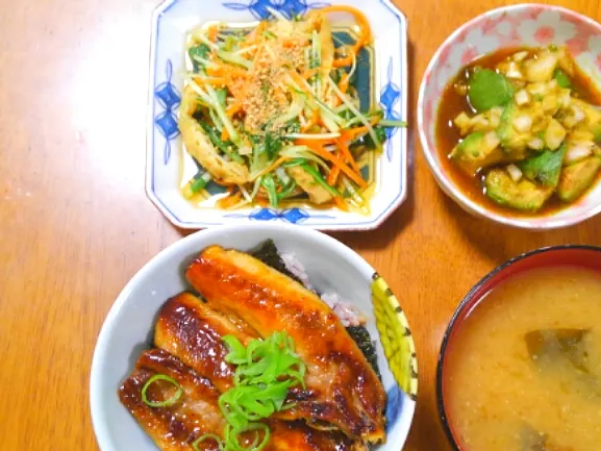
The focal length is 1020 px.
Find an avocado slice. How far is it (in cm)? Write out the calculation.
Position in the image: (516, 192)
Edge pixels: (484, 181), (546, 200)
Size in the image = √((546 - 484)² + (200 - 181)²) = 65 px
Physical size ≈ 3.0 cm
Depth = focal length × physical size / size in the image = 1020 × 3.0 / 65 = 47.1 cm
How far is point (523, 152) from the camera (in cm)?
47.3
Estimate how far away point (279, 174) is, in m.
0.498
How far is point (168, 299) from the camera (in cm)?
42.5
